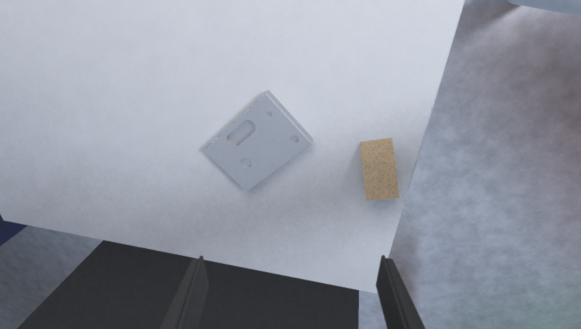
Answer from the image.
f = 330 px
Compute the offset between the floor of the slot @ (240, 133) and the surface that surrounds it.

0.9 cm.

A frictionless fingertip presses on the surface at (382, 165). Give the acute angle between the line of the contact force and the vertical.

36°.

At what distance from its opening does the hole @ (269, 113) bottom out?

0.3 cm.

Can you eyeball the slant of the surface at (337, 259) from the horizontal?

0°.

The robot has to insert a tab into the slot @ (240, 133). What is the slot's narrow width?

1.9 cm.

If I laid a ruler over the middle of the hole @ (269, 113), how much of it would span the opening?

0.7 cm.

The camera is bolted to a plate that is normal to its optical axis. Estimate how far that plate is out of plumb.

58°.

